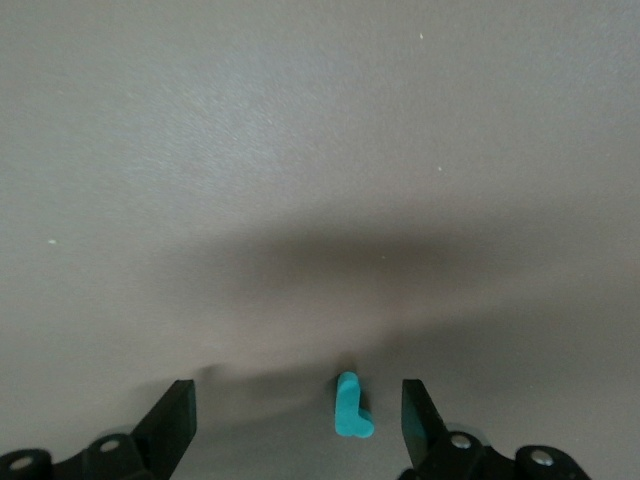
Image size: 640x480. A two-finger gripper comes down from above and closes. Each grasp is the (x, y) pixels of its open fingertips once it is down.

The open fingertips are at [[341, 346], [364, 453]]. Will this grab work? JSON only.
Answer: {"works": true}

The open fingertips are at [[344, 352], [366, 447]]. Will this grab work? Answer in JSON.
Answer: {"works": true}

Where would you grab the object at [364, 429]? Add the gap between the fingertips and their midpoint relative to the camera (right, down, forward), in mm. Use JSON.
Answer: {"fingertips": [[310, 402], [396, 401]], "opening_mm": 37, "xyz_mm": [13, 68, 167]}

